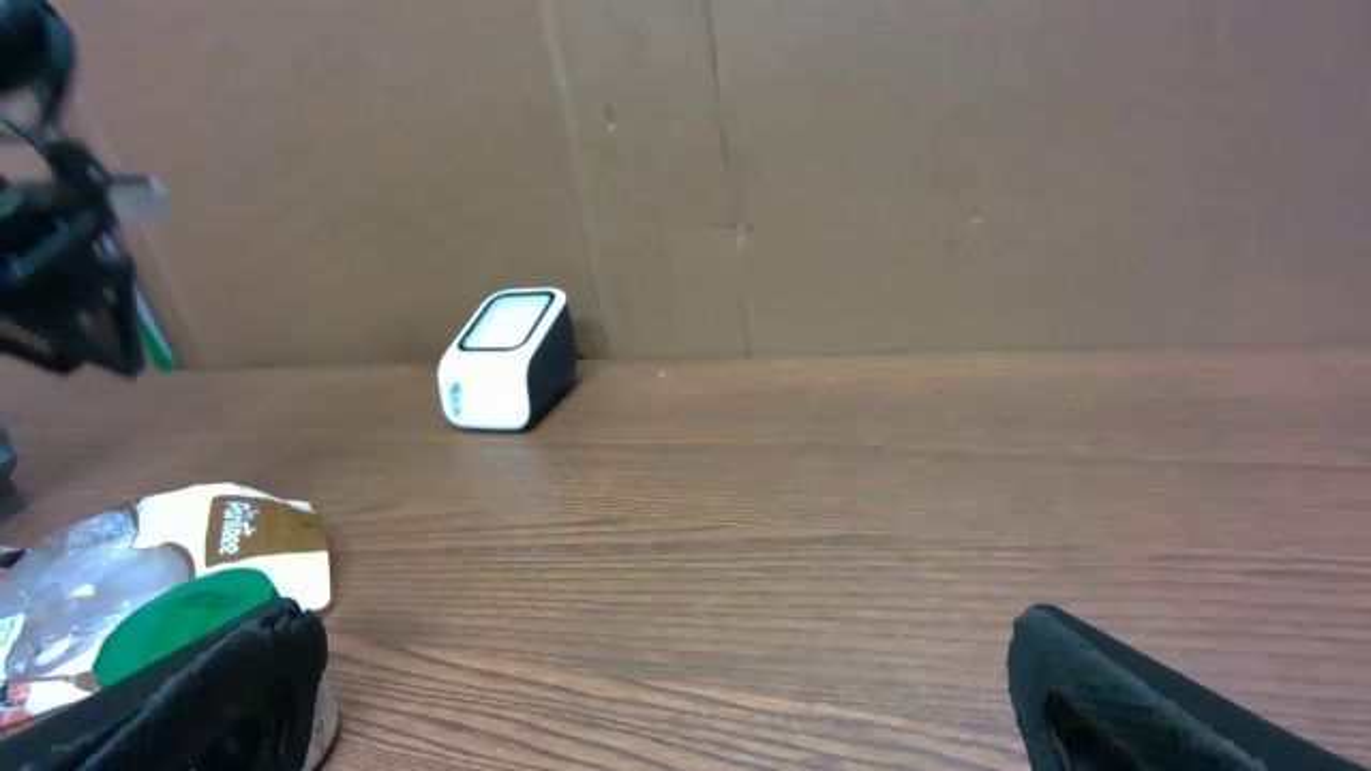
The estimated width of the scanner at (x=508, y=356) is 12.0 centimetres.
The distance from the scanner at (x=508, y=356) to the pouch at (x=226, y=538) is 24.0 centimetres.
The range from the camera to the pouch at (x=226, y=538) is 40.8 centimetres.
